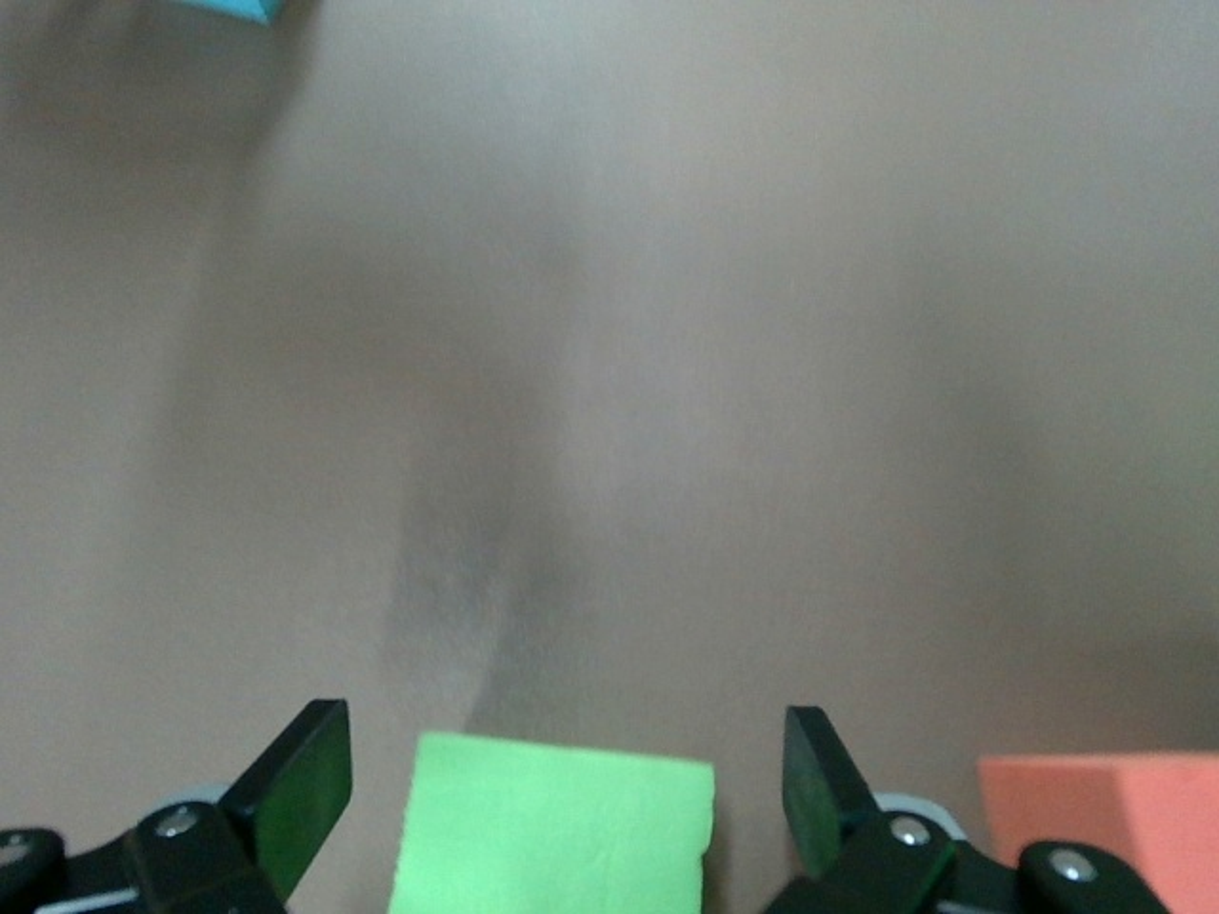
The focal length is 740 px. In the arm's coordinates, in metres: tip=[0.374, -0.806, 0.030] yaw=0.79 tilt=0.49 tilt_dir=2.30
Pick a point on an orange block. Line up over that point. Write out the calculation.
Orange block: pixel (1145, 808)
Spot straight below the gripper: (569, 744)
Gap right in the picture ≈ 0.114 m
Gap up in the picture ≈ -0.015 m
Picture right, in the arm's axes = (cos(yaw), sin(yaw)) = (cos(0.79), sin(0.79)) = (0.704, 0.710)
Picture up, in the arm's axes = (-sin(yaw), cos(yaw)) = (-0.710, 0.704)
Move = gap right · picture right + gap up · picture up = 0.114 · (0.704, 0.710) + (-0.015) · (-0.710, 0.704) = (0.091, 0.070) m
Target = tip + move = (0.374, -0.806) + (0.091, 0.070) = (0.465, -0.736) m
Length of the move = √(0.091² + 0.070²) = 0.115 m
Lined up to begin with (within 0.02 m)? 0.115 ≥ 0.02, so no
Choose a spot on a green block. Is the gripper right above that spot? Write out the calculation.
Green block: pixel (519, 827)
Spot straight below the gripper: (569, 744)
Gap right in the picture ≈ -0.009 m
Gap up in the picture ≈ -0.016 m
Picture right, in the arm's axes = (cos(yaw), sin(yaw)) = (cos(0.79), sin(0.79)) = (0.704, 0.710)
Picture up, in the arm's axes = (-sin(yaw), cos(yaw)) = (-0.710, 0.704)
Move = gap right · picture right + gap up · picture up = -0.009 · (0.704, 0.710) + (-0.016) · (-0.710, 0.704) = (0.005, -0.018) m
Target = tip + move = (0.374, -0.806) + (0.005, -0.018) = (0.379, -0.824) m
Length of the move = √(0.005² + (-0.018)²) = 0.019 m
Lined up (within 0.02 m)? 0.019 < 0.02, so yes
